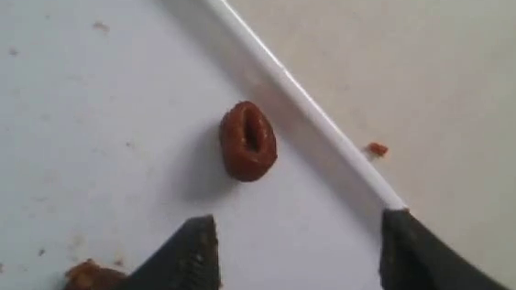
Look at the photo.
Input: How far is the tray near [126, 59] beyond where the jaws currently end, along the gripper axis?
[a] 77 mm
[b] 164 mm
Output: a
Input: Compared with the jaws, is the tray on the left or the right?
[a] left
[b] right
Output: a
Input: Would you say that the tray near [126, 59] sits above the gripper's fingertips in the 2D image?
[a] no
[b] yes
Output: b
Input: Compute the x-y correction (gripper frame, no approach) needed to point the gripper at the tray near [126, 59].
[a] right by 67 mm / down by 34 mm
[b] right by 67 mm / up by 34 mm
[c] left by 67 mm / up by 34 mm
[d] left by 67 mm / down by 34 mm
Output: c
